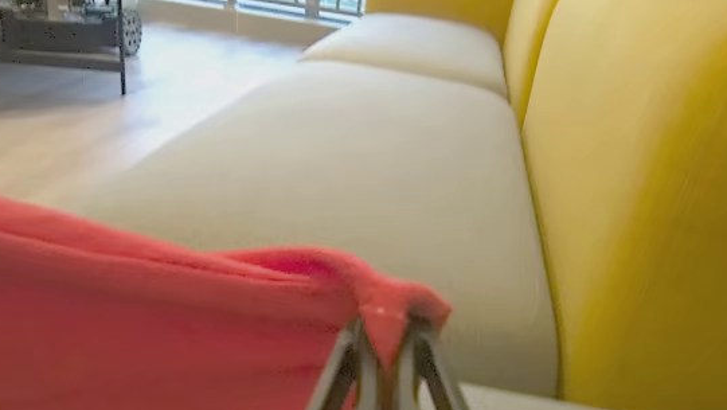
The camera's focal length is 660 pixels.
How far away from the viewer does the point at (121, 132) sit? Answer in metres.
1.81
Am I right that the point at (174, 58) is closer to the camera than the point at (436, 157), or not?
no
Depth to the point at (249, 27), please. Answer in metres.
3.14
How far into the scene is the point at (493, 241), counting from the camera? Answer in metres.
0.70
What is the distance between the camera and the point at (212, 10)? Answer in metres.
3.16
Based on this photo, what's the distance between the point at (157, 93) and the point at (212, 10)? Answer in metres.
1.15
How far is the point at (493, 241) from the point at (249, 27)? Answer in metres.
2.67
